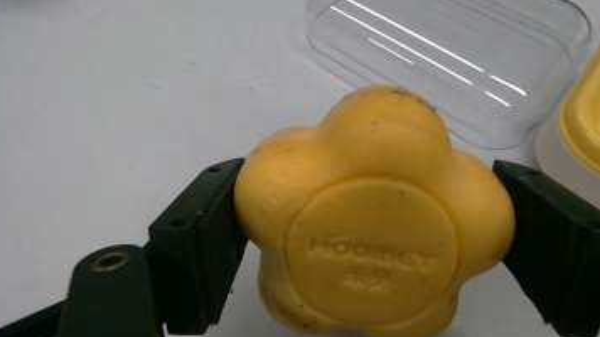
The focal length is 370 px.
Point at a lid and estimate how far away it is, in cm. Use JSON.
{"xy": [477, 39], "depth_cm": 20.2}
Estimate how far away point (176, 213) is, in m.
0.071
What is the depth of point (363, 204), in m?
0.069
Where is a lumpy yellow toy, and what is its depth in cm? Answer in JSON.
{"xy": [375, 213], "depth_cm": 6.9}
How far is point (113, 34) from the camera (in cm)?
19.9
